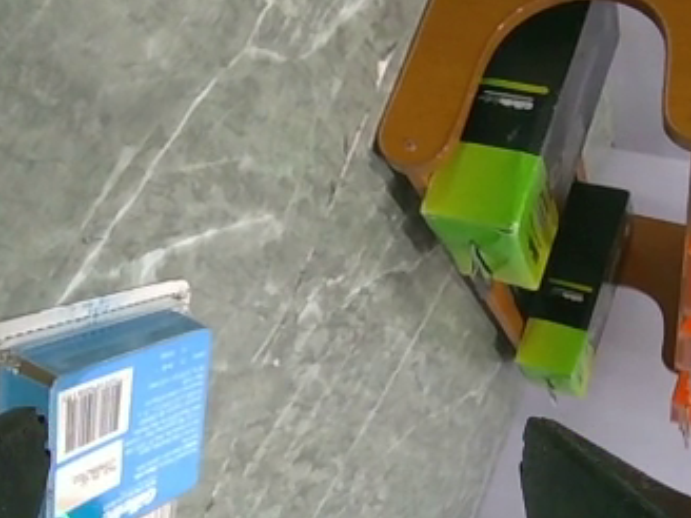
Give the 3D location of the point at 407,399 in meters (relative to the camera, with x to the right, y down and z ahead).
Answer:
(0.045, 0.103, 0.599)

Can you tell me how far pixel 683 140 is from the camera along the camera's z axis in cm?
39.4

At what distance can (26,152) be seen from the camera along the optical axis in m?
0.24

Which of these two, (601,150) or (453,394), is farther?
(601,150)

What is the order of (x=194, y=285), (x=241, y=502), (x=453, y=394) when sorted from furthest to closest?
(x=453, y=394) → (x=241, y=502) → (x=194, y=285)

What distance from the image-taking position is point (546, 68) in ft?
1.51

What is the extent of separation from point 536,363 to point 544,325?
35mm

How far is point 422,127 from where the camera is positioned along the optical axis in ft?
1.44

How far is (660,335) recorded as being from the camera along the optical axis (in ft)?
3.17

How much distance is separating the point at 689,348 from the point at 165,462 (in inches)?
15.54

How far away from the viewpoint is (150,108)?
28.8cm

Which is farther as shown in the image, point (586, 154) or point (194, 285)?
point (586, 154)

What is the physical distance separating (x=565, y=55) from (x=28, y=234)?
0.32 metres

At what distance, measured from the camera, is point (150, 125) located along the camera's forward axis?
0.29 metres

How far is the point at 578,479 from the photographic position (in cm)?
11.7

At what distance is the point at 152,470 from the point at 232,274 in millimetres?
95

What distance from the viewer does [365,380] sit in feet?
1.70

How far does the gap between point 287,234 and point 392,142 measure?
0.09 m

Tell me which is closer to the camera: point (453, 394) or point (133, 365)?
point (133, 365)

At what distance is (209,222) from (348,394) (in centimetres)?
20.2

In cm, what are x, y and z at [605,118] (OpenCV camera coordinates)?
(29.7, -15.9, 97.3)

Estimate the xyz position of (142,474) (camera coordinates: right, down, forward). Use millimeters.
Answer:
(-75, 79, 296)

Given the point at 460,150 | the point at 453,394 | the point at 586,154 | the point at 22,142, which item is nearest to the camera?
the point at 22,142
